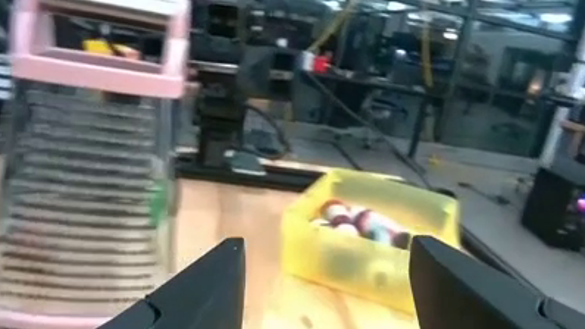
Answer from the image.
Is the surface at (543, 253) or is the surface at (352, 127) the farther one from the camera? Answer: The surface at (352, 127).
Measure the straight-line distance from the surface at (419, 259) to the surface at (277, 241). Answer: ~0.50 metres.
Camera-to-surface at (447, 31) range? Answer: ~5.04 metres.
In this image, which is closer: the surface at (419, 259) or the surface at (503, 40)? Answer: The surface at (419, 259).
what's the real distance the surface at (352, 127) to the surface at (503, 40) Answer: ~1.83 metres.
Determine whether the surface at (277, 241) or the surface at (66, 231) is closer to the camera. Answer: The surface at (66, 231).
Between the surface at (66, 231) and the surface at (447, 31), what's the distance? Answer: ~5.23 metres.
